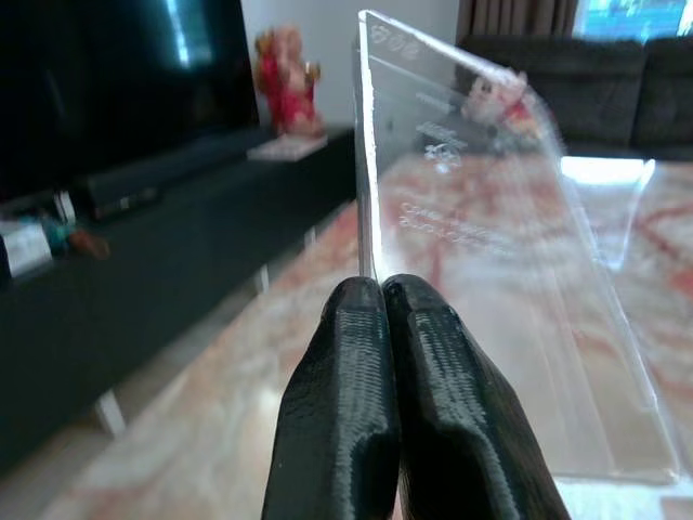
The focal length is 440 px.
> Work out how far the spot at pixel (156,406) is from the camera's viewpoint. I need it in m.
About 0.272 m.
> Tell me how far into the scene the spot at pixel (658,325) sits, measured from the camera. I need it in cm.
About 31.3 cm.
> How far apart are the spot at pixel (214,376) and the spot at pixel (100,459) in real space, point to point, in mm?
About 79 mm.
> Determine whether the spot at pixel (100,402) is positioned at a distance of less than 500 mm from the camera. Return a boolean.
False
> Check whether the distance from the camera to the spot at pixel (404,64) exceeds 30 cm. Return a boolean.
False
